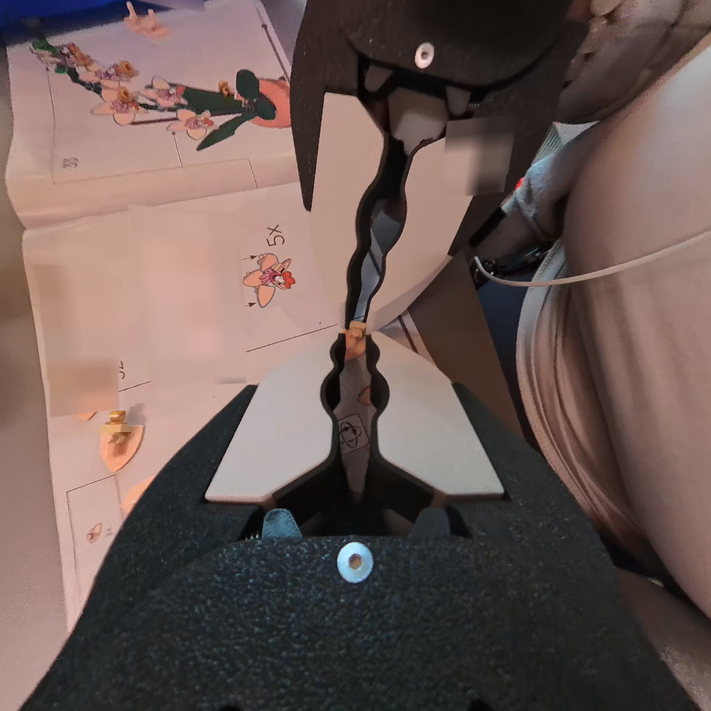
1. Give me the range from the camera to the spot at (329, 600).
4.5 cm
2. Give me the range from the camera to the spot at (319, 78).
10.6 cm
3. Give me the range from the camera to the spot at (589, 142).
16.1 cm
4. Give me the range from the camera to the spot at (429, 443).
7.6 cm
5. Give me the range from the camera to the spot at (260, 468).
7.0 cm
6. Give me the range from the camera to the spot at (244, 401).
9.0 cm
